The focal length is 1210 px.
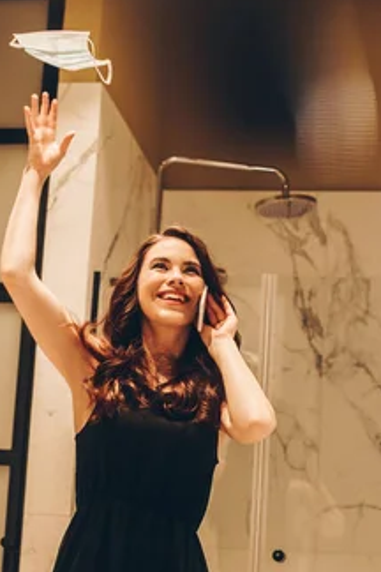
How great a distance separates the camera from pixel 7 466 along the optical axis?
8.37 ft

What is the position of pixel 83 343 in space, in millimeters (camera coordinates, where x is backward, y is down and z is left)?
(-2097, 99, 184)

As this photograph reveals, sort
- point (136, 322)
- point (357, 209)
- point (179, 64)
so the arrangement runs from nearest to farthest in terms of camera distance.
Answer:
1. point (136, 322)
2. point (179, 64)
3. point (357, 209)

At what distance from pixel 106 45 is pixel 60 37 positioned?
84 centimetres

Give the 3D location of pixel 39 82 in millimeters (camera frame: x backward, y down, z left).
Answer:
(-2699, -451, 333)

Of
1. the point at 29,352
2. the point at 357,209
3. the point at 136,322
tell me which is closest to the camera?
the point at 136,322

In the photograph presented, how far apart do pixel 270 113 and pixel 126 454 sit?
1564 millimetres

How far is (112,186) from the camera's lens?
297 centimetres

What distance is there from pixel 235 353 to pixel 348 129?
1357mm

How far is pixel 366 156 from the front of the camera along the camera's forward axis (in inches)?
136

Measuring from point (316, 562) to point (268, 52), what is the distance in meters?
1.43

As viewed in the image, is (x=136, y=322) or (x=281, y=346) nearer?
(x=136, y=322)

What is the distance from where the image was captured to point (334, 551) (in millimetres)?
3414

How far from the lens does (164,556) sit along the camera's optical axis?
1894mm

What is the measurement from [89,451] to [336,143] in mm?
1688

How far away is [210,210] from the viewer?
3.76 metres

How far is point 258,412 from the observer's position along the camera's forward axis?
2036 mm

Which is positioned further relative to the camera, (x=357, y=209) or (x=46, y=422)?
(x=357, y=209)

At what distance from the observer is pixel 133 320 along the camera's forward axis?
214 cm

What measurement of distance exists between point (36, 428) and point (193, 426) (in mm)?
728

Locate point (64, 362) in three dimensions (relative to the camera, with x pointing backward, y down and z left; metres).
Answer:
(-2.09, 0.13, 0.22)

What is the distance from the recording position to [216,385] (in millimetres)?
2076

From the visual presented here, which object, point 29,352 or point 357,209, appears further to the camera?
point 357,209
